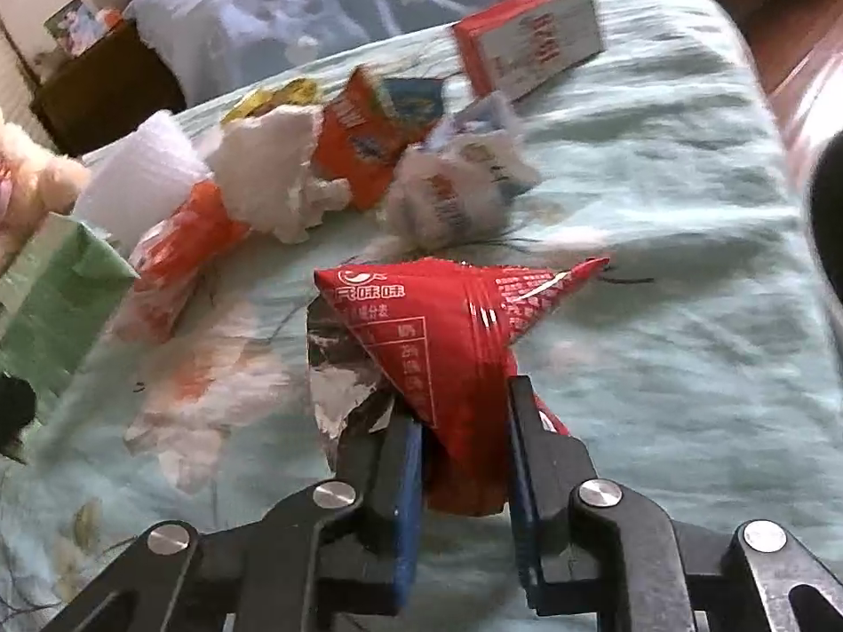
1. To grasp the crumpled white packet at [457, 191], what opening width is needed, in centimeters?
About 6.3 centimeters across.
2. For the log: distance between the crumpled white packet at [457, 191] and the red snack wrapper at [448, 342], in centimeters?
It comes to 10.7 centimeters.
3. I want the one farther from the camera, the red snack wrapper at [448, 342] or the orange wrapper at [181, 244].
the orange wrapper
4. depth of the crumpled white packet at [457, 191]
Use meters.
Around 0.205 meters.
